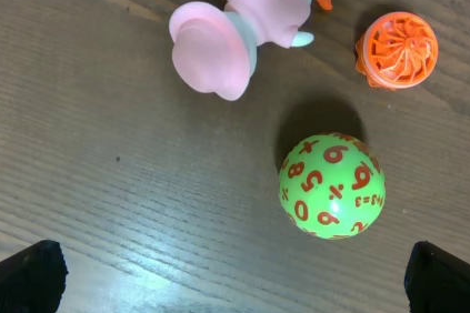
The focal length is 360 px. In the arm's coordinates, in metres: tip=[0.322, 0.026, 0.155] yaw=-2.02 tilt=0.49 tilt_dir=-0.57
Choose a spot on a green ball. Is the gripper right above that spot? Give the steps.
Green ball: at (331, 177)
Going straight down, the gripper lands at: (211, 186)
Gap right in the image ≈ 0.065 m
Gap up in the image ≈ 0.013 m
Image right, in the arm's axes = (cos(yaw), sin(yaw)) = (cos(-2.02), sin(-2.02)) = (-0.434, -0.901)
Image up, in the arm's axes = (-sin(yaw), cos(yaw)) = (0.901, -0.434)
Move = gap right × image right + gap up × image up = 0.065 × (-0.434, -0.901) + 0.013 × (0.901, -0.434) = (-0.016, -0.064) m
Target = tip + move = (0.322, 0.026) + (-0.016, -0.064) = (0.306, -0.038) m
Length of the move = √((-0.016)² + (-0.064)²) = 0.066 m
Lined up (within 0.02 m)? 0.066 ≥ 0.02, so no
